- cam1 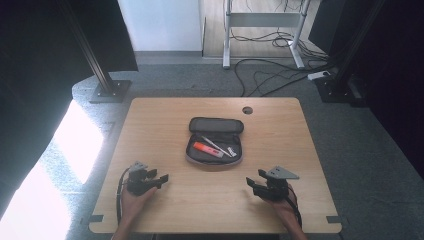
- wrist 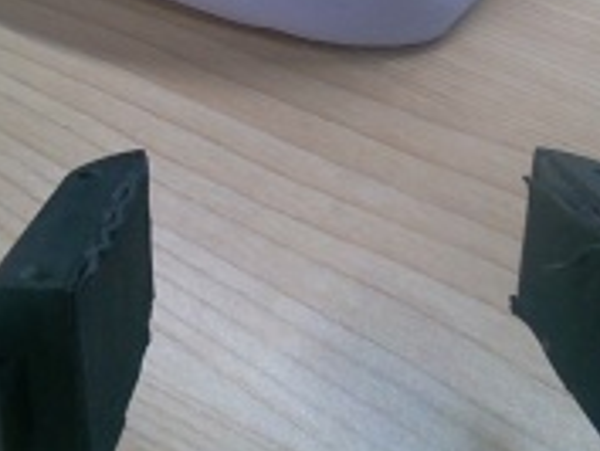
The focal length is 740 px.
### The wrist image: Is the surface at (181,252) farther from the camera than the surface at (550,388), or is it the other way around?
The surface at (181,252).

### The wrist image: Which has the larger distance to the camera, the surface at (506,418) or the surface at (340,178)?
The surface at (340,178).

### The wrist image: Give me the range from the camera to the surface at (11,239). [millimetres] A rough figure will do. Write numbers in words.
One hundred sixty-five millimetres.

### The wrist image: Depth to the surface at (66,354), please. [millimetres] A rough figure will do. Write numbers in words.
Seventy millimetres.

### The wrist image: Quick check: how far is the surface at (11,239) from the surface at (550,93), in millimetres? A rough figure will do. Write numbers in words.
One hundred thirty millimetres.

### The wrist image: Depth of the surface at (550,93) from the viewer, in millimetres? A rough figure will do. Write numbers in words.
One hundred seventy-six millimetres.

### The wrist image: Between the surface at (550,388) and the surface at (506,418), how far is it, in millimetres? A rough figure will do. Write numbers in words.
Ten millimetres.

